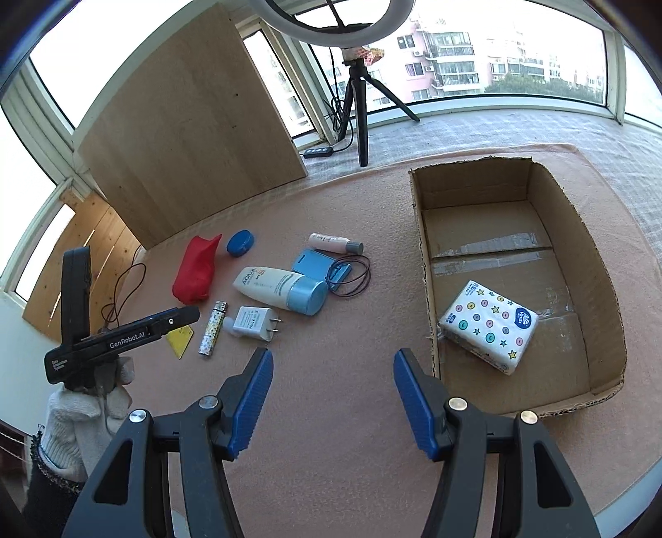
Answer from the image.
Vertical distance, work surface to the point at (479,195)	1.9 cm
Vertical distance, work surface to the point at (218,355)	0.0 cm
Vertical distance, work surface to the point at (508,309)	3.7 cm
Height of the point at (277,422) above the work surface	0.0 cm
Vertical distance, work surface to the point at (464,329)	3.6 cm
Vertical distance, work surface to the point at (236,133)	13.1 cm
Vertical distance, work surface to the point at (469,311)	3.6 cm
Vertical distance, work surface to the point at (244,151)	9.2 cm
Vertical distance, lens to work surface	22.6 cm
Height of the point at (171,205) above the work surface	6.9 cm
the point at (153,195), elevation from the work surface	11.8 cm
